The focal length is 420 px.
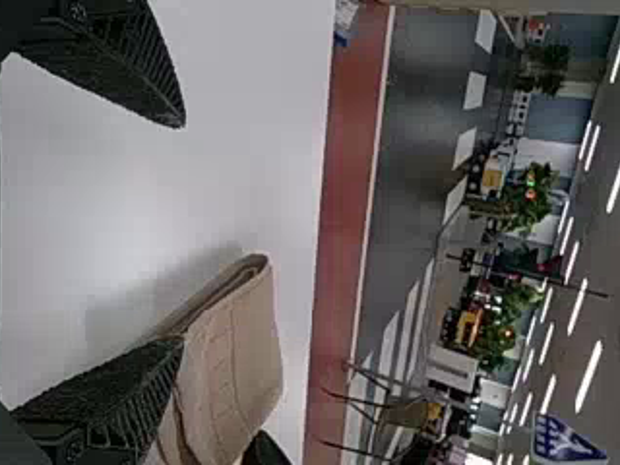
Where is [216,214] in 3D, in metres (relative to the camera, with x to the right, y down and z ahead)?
(-0.085, -0.017, 0.397)

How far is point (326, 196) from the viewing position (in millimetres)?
2584

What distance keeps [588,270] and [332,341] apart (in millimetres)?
7420

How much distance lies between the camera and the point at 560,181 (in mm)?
13980

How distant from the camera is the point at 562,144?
1384.8 cm

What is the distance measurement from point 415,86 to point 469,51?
2626 millimetres

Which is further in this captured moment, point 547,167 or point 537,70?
point 537,70

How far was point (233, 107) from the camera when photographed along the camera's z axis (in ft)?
1.250

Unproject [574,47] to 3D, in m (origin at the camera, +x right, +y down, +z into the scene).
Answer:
(8.477, -5.949, 12.559)

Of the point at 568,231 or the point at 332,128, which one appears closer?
the point at 332,128

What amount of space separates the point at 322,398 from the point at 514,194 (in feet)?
24.589

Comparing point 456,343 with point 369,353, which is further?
point 456,343

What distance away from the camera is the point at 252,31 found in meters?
0.380

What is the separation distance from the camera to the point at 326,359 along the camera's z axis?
3.266 metres

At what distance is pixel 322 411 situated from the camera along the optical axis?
3455 millimetres

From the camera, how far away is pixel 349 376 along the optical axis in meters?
3.955

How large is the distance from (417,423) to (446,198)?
405.9 cm

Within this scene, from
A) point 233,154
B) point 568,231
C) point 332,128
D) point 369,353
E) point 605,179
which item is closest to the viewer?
point 233,154

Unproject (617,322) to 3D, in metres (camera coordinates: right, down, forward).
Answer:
(4.444, 1.310, 5.627)

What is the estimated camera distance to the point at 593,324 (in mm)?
6823

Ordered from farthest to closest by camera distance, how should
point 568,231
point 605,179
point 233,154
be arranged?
point 568,231 → point 605,179 → point 233,154

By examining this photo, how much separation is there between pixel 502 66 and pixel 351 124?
29.496 feet

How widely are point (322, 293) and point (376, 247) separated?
3.599 feet
